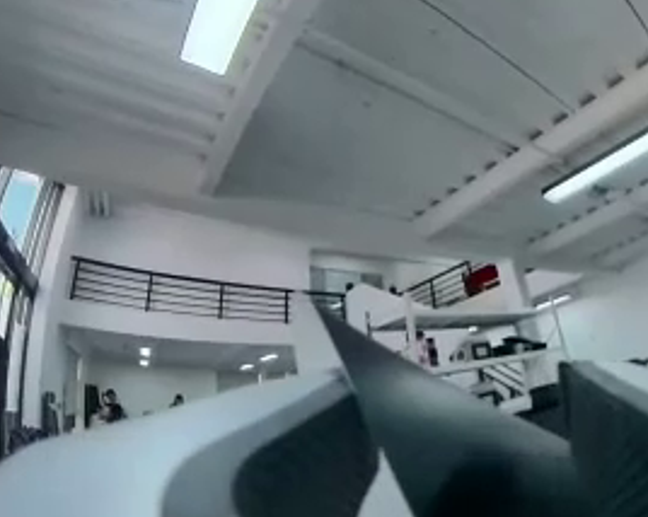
Hey, which is nearer the camera, the spot at 559,25 or the spot at 385,158?
The spot at 559,25

What's the z-distance of the spot at 172,179 from the camera?
2.60 m

How far is the spot at 392,64 from me, looking through this camera?
1.75 m

So how far away from us is the spot at 240,122 in this picture?
1.99 m

Depth of the spot at 182,117 from the viewer?
2.25 m

